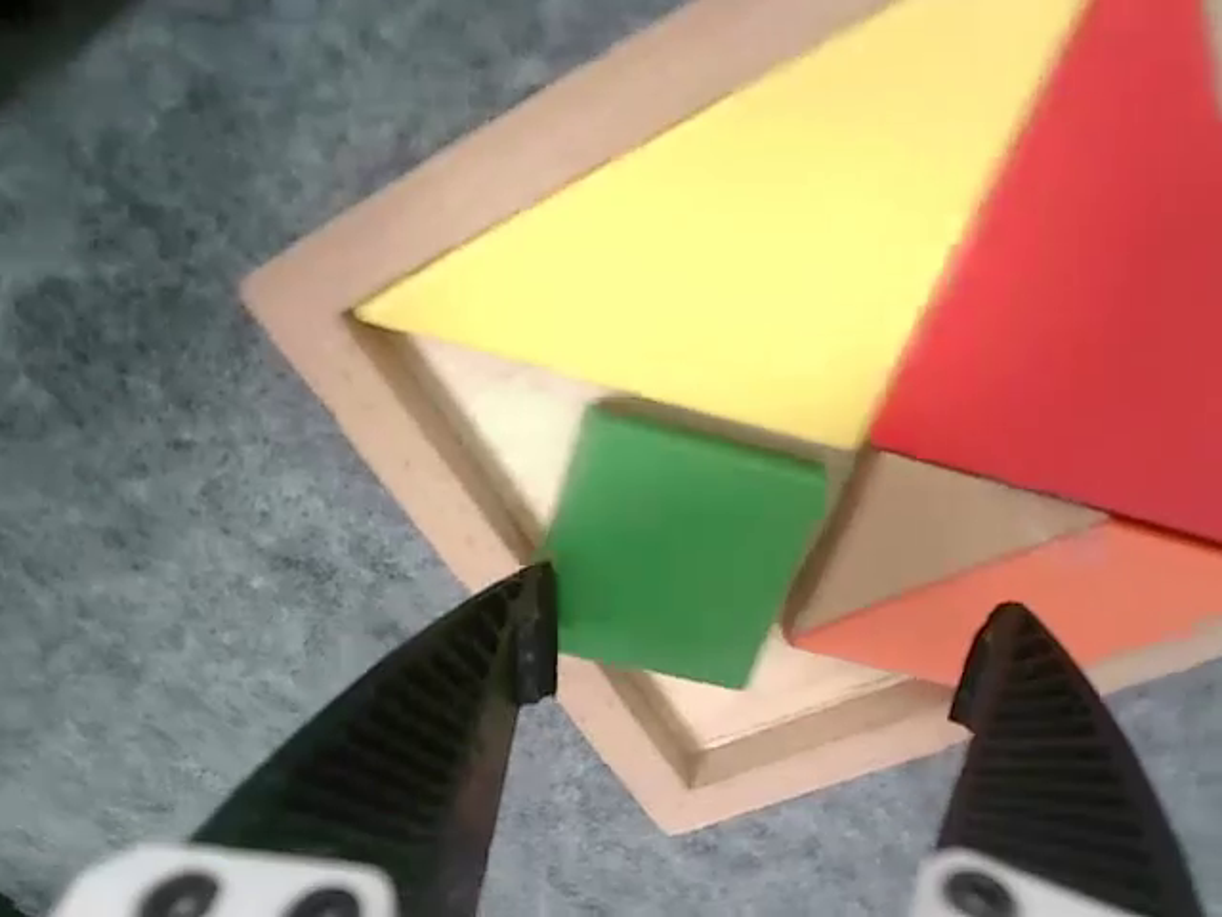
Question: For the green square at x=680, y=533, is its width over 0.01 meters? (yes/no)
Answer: yes

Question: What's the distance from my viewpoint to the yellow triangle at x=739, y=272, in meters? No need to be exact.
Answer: 0.11 meters

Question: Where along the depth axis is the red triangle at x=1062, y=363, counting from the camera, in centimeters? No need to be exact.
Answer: 11 centimeters

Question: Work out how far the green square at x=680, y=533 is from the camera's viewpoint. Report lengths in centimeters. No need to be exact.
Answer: 12 centimeters

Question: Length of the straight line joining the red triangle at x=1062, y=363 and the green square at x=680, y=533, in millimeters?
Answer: 55 millimeters

